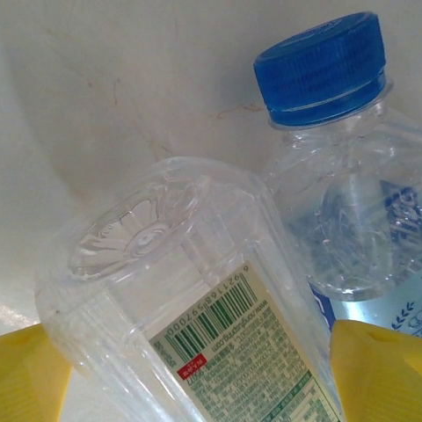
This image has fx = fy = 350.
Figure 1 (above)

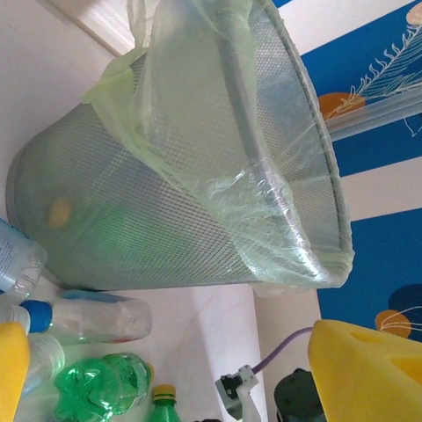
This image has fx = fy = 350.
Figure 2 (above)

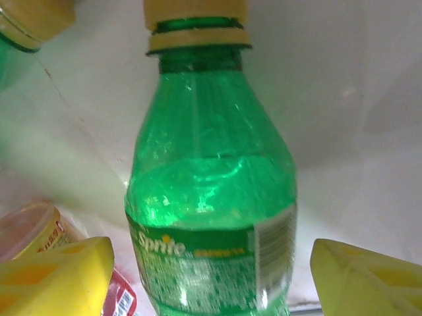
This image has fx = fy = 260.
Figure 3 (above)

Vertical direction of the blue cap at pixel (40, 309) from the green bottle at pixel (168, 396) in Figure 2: up
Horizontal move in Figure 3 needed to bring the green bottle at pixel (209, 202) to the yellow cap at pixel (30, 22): left.
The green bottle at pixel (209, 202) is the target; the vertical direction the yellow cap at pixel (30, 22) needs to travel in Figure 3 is down.
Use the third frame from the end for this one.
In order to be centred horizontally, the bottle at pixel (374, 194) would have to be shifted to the left.
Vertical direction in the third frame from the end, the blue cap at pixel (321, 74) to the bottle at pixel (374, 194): down.
